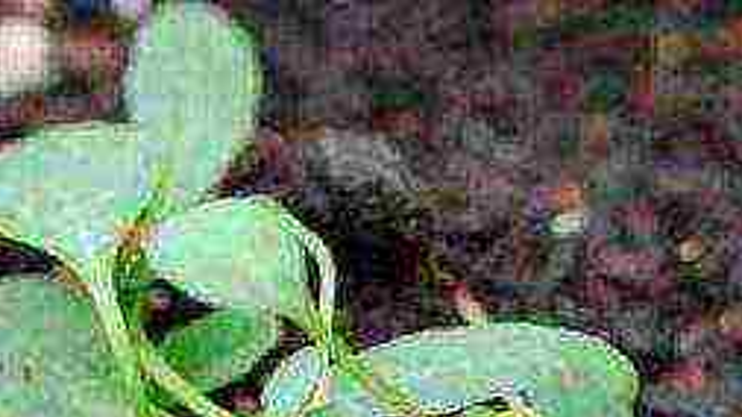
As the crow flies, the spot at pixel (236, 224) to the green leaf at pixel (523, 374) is 1.5 cm.
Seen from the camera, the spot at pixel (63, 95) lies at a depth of 24.5 cm.
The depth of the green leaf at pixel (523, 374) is 19.4 cm.
